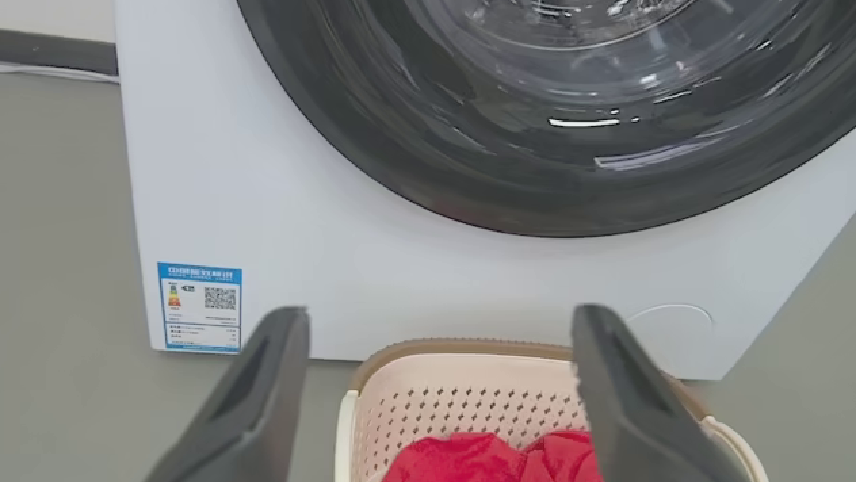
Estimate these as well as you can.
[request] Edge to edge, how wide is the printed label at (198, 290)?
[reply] 7.1 cm.
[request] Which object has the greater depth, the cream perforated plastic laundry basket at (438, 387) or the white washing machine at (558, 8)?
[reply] The cream perforated plastic laundry basket.
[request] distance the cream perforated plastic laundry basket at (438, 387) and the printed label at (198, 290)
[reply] 23.5 cm.
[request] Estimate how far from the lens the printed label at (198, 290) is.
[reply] 60.4 cm.
